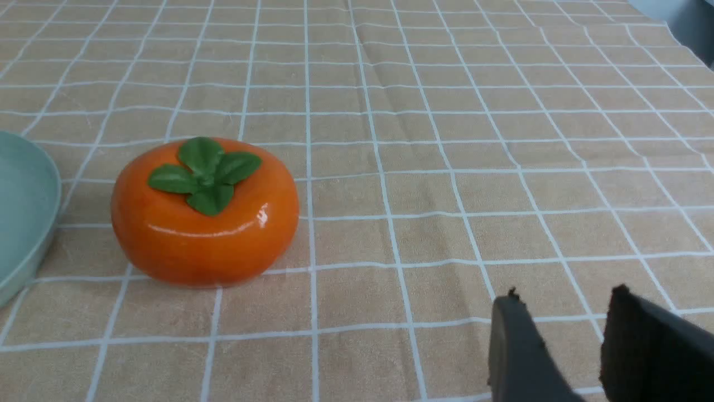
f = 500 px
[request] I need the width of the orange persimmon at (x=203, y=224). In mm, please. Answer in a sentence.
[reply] It's about 87 millimeters across.
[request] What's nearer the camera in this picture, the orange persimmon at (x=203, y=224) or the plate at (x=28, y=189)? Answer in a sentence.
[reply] I'd say the orange persimmon.
